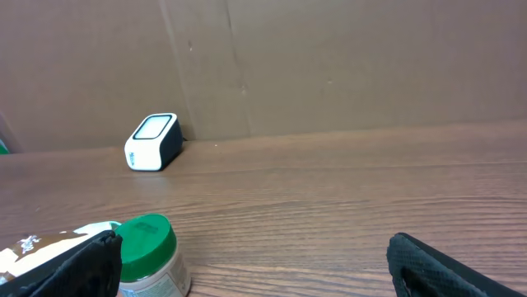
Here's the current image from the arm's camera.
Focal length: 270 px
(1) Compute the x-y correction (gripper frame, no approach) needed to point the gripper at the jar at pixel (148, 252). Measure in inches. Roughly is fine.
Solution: 4 inches left / 5 inches down.
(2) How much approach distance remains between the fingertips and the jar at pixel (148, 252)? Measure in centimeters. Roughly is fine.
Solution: Roughly 11 centimeters.
